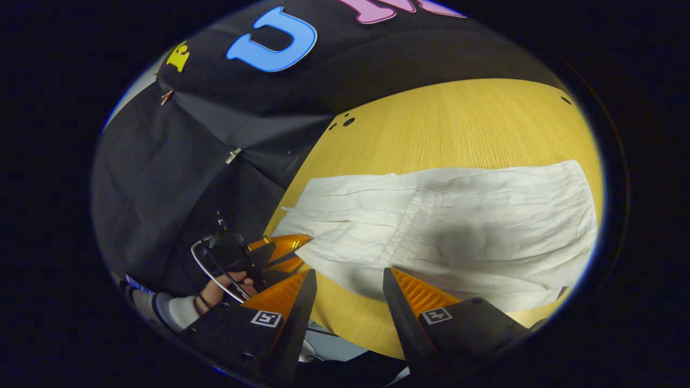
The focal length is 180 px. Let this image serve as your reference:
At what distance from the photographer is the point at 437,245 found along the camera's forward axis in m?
0.180

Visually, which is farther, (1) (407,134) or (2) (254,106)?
(2) (254,106)

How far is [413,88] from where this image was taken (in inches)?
19.08

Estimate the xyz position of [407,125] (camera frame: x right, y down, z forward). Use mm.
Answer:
(158, -213, 388)

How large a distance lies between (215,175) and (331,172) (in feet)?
1.817

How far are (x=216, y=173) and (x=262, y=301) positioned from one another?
2.476 ft

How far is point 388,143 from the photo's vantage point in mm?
395

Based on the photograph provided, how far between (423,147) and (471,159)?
4.35 inches

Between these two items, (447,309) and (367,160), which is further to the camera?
(367,160)

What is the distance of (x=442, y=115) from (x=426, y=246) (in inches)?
14.01

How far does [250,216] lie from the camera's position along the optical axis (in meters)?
0.735

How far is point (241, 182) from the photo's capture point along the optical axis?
2.259ft

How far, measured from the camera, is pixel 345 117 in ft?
2.307

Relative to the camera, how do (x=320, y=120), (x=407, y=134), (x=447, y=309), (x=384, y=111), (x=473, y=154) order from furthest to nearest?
1. (x=320, y=120)
2. (x=384, y=111)
3. (x=407, y=134)
4. (x=473, y=154)
5. (x=447, y=309)

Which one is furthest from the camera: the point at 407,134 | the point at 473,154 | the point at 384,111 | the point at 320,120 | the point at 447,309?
the point at 320,120

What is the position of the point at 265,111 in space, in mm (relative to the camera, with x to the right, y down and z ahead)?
(-367, -450, 633)

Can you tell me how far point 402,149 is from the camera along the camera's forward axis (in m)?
0.355

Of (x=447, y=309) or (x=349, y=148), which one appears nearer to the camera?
(x=447, y=309)

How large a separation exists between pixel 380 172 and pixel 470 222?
0.227 metres

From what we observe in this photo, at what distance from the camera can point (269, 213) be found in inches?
30.90

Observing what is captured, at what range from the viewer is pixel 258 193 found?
0.742 metres

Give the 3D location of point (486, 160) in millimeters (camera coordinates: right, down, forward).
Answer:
(229, -70, 207)

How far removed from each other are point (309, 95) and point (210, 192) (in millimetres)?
638
